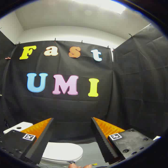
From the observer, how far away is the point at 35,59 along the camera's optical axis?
3.100 ft

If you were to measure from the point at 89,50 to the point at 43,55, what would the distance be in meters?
0.786

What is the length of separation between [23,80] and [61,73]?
61.9cm

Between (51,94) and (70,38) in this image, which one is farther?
(70,38)

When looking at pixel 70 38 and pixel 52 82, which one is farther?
pixel 70 38

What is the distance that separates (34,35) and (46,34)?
0.294 metres

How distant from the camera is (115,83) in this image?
1.160 meters

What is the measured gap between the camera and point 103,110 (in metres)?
1.109

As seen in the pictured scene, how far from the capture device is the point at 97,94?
110.8 centimetres

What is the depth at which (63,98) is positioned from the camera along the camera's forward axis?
980 mm

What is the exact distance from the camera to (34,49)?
3.135ft

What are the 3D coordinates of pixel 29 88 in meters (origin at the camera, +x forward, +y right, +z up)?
(0.863, -0.773, -0.076)

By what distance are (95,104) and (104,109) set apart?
0.213 metres

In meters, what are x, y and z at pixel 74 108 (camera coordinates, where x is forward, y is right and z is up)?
(0.999, -0.126, -0.397)

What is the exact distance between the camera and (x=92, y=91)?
1093 mm

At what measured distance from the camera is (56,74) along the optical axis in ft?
3.294

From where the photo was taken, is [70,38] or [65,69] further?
[70,38]
